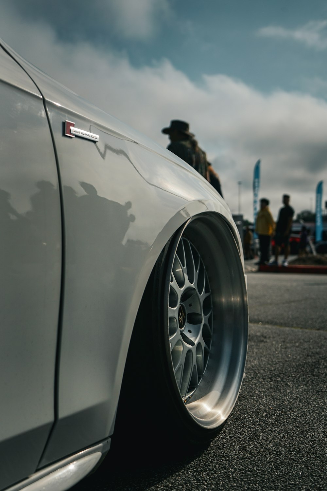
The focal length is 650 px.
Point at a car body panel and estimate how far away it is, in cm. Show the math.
Pixel: (108, 262)
Edge pixels: (79, 448), (129, 139)
Size in the image = √((129 - 79)² + (448 - 139)²) = 313 px
True size ≈ 69.5 cm
Depth = focal length × true size / size in the image = 650 × 69.5 / 313 = 144.3 cm
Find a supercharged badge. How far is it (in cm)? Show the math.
Pixel: (78, 132)
Edge pixels: (64, 126), (98, 140)
Size in the image = √((98 - 64)² + (140 - 126)²) = 37 px
True size ≈ 8.0 cm
Depth = focal length × true size / size in the image = 650 × 8.0 / 37 = 140.5 cm
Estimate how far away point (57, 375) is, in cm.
134.0
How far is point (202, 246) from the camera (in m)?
1.95
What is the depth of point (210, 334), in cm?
193.8
